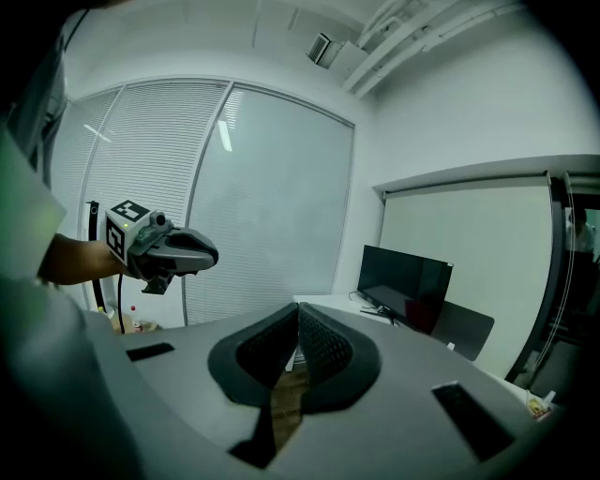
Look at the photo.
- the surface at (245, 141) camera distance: 33.3 in
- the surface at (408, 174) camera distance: 34.5 in
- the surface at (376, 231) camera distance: 50.2 in
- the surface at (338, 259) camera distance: 45.8 in
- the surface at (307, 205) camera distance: 40.7 in
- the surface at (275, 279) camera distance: 39.4 in
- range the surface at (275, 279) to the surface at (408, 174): 50.4 in
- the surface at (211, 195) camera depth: 32.1 in
